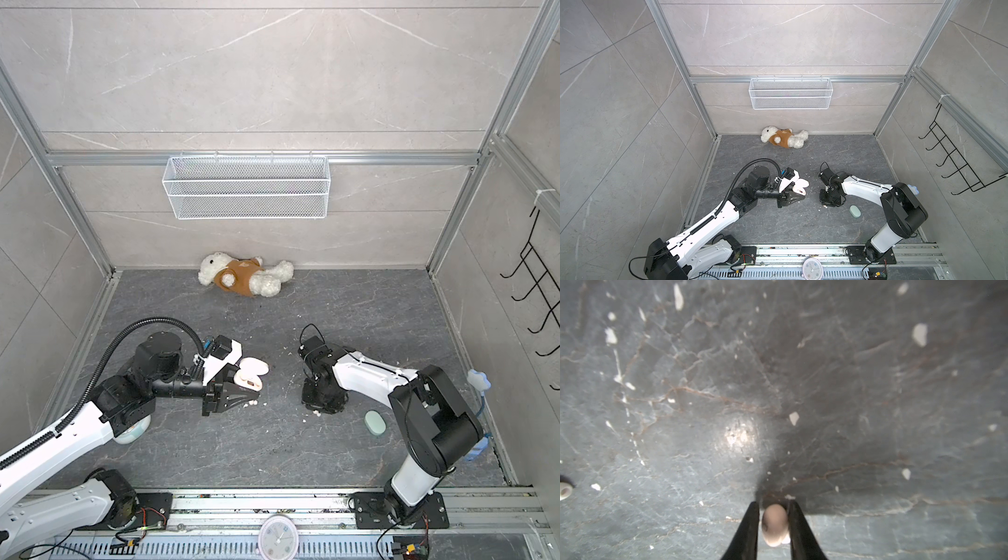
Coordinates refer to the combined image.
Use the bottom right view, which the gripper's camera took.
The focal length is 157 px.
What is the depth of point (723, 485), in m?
0.096
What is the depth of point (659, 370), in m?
0.071
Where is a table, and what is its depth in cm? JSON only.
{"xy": [705, 376], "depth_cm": 6.9}
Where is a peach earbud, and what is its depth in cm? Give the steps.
Position in the image: (774, 527)
Edges: (772, 504), (777, 546)
Apparent size = √((777 − 772)² + (546 − 504)²) = 42 px
True size ≈ 2.4 cm
Distance from the camera = focal length × true size ÷ apparent size = 157 × 2.4 ÷ 42 = 9.0 cm
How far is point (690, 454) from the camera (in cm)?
8.9
